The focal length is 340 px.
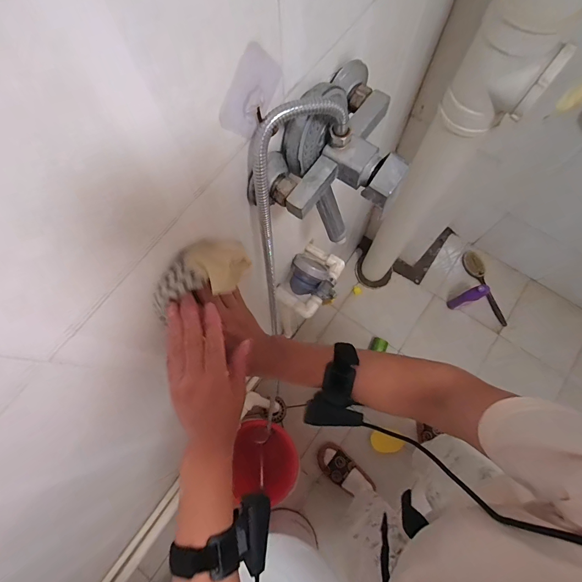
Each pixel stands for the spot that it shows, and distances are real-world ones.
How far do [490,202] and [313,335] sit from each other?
2.941 feet

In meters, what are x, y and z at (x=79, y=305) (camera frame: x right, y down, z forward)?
(-0.162, 0.011, 0.261)

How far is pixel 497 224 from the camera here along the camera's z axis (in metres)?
1.45

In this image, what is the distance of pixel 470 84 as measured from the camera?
0.58 meters

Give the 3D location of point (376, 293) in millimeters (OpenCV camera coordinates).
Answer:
(374, 11, 1489)

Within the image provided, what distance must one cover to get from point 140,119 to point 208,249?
136mm

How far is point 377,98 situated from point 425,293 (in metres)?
1.30

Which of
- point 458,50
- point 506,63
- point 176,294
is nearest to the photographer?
point 176,294

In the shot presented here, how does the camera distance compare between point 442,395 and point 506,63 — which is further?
point 506,63

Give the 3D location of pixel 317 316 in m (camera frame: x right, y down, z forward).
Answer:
(0.114, 0.107, 1.452)

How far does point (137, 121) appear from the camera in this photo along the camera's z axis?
7.93 inches

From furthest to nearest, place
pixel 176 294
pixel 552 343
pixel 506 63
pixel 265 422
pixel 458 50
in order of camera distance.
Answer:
pixel 552 343, pixel 265 422, pixel 458 50, pixel 506 63, pixel 176 294

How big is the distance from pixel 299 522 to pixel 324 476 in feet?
0.59

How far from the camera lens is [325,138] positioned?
0.36m

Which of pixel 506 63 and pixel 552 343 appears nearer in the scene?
pixel 506 63

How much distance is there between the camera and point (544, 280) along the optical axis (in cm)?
157.1

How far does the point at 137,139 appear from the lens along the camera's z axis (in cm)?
20.9

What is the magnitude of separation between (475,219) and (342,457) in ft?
3.75

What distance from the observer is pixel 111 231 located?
0.783 feet

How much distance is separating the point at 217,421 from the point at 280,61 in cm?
33.6

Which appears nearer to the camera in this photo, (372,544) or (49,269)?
(49,269)

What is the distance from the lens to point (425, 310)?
5.127 ft

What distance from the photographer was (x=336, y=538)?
4.002 ft
